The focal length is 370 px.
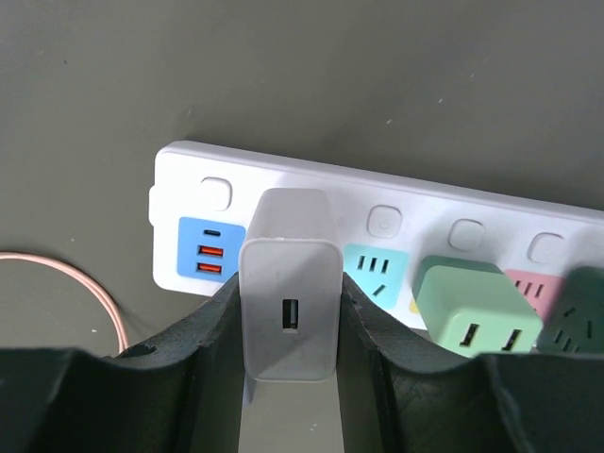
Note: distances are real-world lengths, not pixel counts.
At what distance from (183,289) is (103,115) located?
0.335ft

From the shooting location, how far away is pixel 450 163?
19.9cm

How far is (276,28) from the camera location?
0.178 meters

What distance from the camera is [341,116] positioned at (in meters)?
0.192

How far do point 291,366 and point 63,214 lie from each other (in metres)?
0.175

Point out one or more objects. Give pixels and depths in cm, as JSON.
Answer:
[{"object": "power strip", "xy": [330, 183], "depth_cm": 17.6}, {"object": "white charger", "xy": [289, 274], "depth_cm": 11.2}]

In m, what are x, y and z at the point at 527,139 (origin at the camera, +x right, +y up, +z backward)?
(0.119, 0.048, -0.193)

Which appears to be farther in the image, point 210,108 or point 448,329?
point 210,108

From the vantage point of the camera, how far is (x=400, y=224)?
7.11 inches

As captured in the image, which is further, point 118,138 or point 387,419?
point 118,138

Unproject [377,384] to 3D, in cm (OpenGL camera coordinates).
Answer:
(1.3, -2.8, -6.5)

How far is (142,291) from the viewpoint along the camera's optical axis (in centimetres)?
23.4

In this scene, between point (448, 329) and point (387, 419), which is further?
point (448, 329)

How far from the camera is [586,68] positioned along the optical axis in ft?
0.590

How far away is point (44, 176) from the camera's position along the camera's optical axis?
0.208m

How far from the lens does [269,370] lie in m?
0.124

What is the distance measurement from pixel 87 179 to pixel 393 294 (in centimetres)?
18.2

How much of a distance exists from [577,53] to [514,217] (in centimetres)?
8.5
